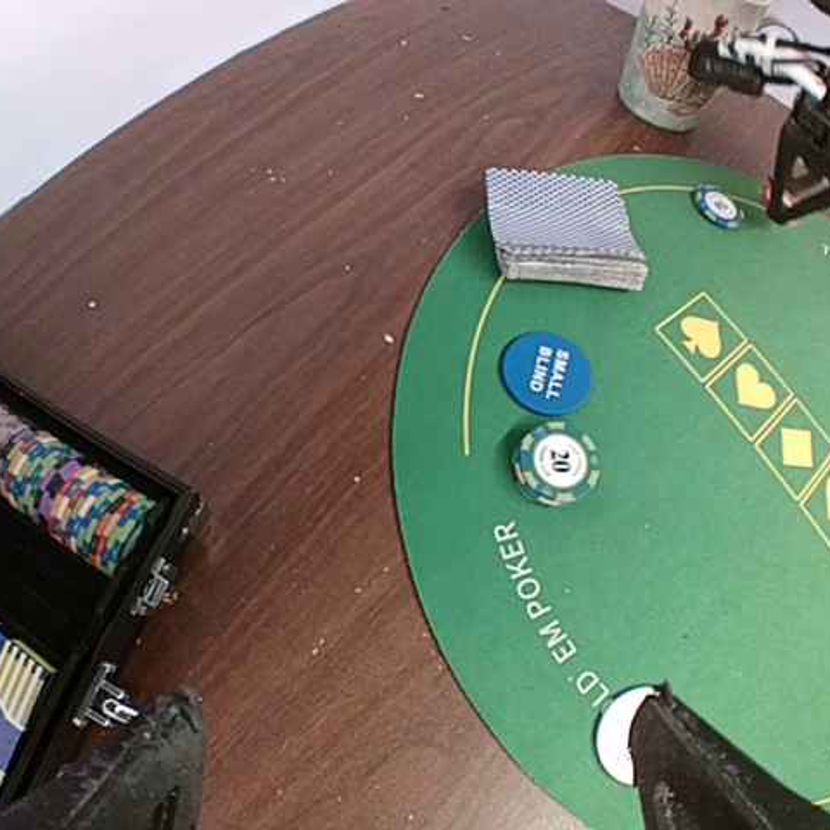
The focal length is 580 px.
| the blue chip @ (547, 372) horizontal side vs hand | right |
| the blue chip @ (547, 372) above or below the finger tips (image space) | above |
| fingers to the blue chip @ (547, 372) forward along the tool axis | 22.2 cm |
